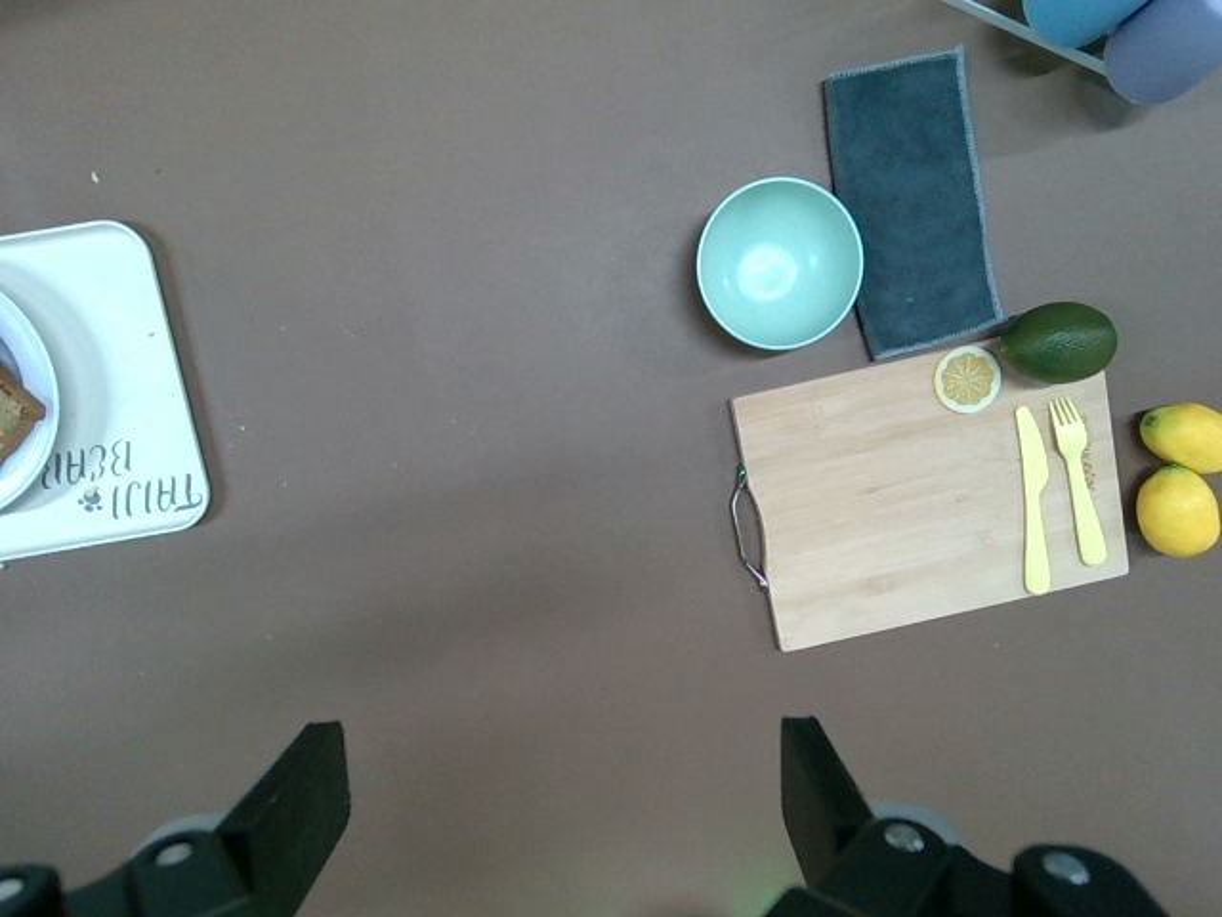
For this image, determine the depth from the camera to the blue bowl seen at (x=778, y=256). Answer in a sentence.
The camera is separated from the blue bowl seen at (x=778, y=256) by 62.1 centimetres.
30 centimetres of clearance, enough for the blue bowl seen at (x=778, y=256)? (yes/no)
yes
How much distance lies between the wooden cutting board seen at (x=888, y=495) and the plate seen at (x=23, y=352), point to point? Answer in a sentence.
Taking depth into account, the wooden cutting board seen at (x=888, y=495) and the plate seen at (x=23, y=352) are 74.7 centimetres apart.
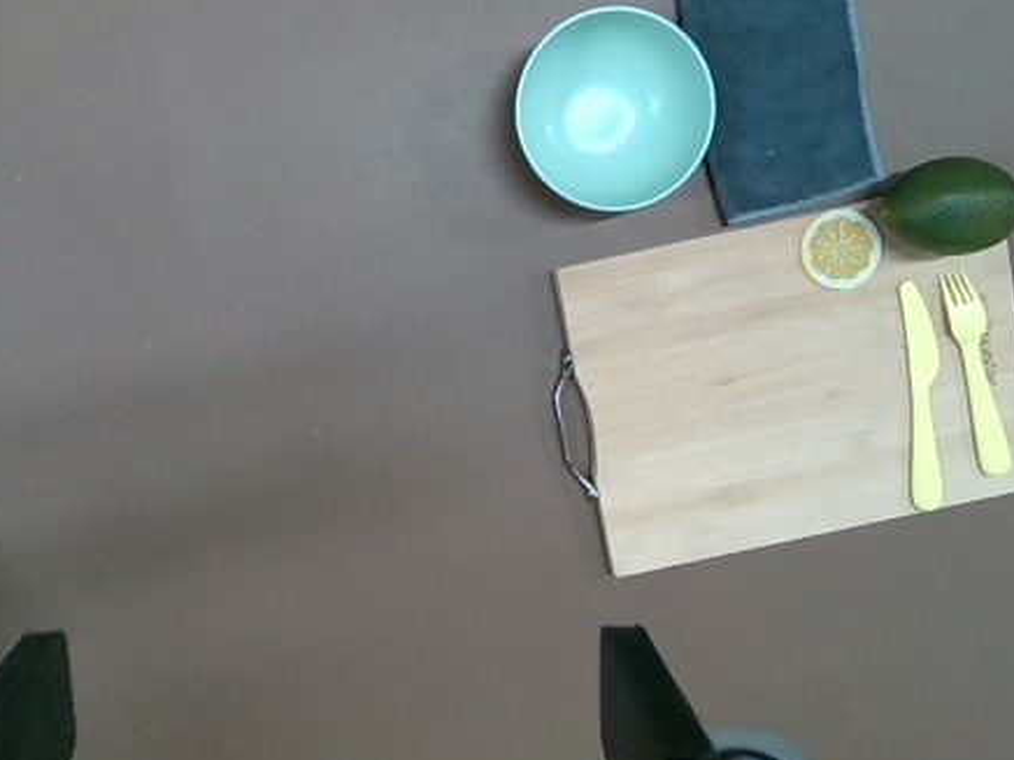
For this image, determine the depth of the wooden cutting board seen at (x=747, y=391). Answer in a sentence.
The camera is separated from the wooden cutting board seen at (x=747, y=391) by 65.6 centimetres.
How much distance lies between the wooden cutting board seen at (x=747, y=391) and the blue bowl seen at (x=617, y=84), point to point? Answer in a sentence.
Taking depth into account, the wooden cutting board seen at (x=747, y=391) and the blue bowl seen at (x=617, y=84) are 24.1 centimetres apart.
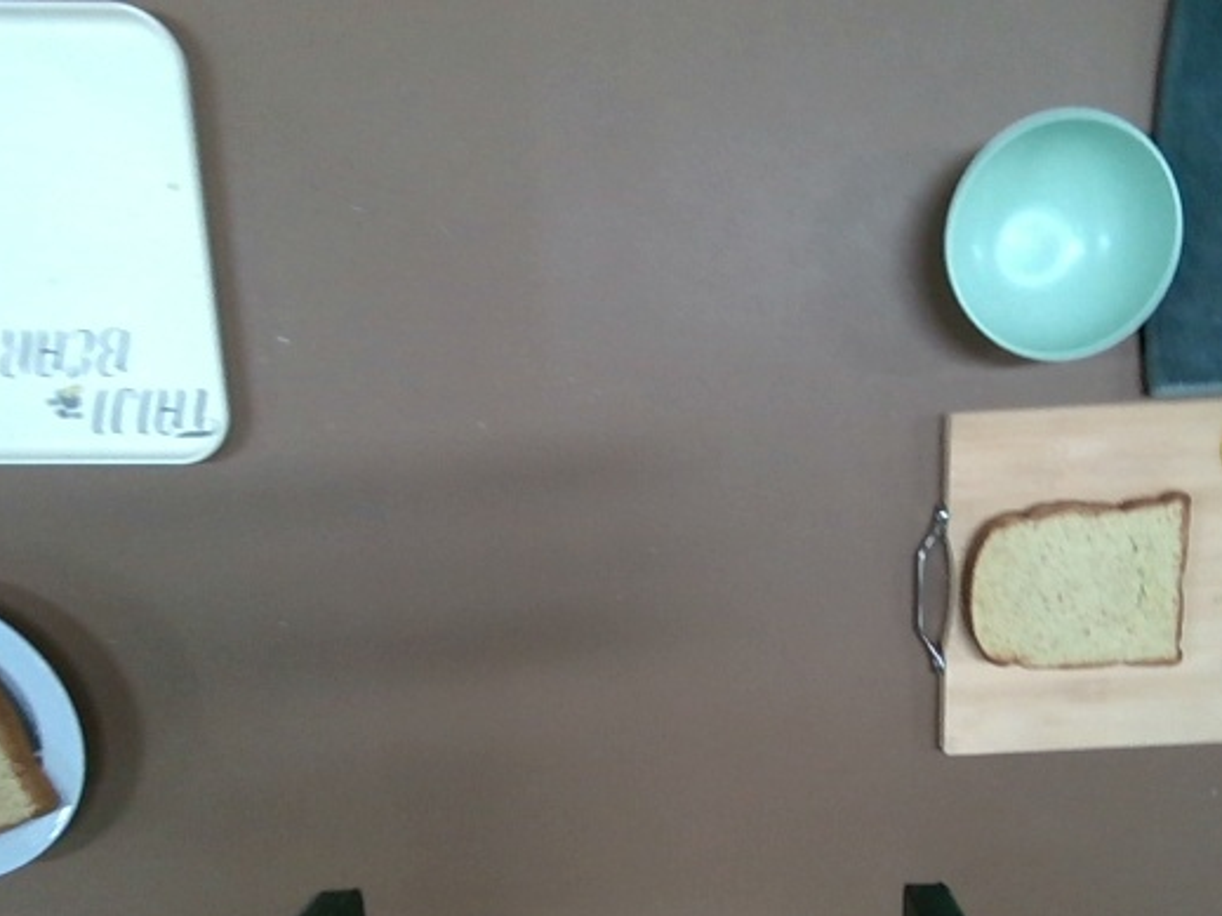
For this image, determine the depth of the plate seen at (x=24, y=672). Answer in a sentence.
The camera is separated from the plate seen at (x=24, y=672) by 59.8 centimetres.
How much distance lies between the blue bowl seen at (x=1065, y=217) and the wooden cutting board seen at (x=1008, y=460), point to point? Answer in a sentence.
Taking depth into account, the blue bowl seen at (x=1065, y=217) and the wooden cutting board seen at (x=1008, y=460) are 14.8 centimetres apart.
